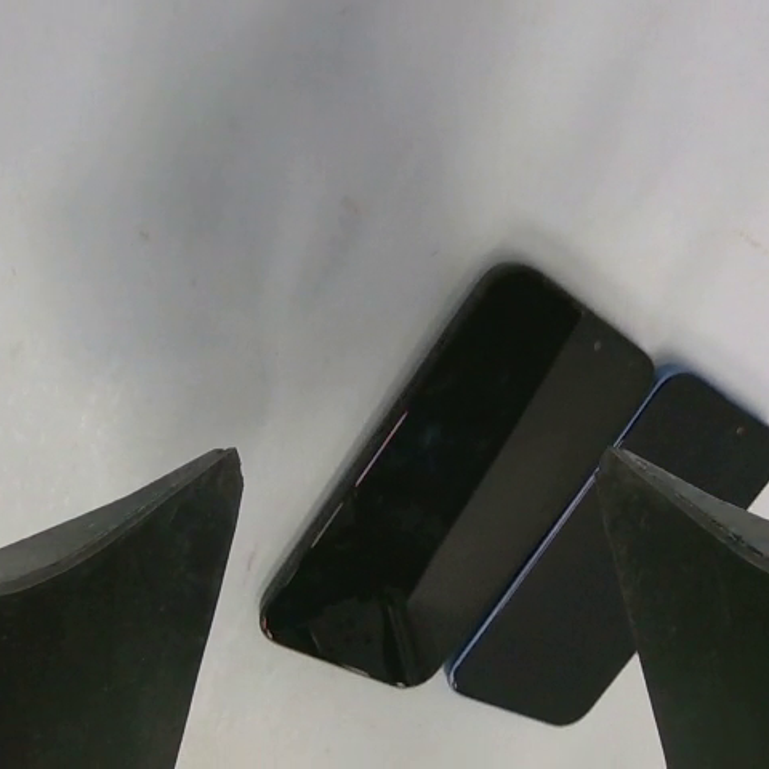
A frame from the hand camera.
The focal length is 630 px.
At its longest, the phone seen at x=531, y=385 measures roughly fifteen centimetres.
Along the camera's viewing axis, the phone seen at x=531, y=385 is twenty centimetres out.
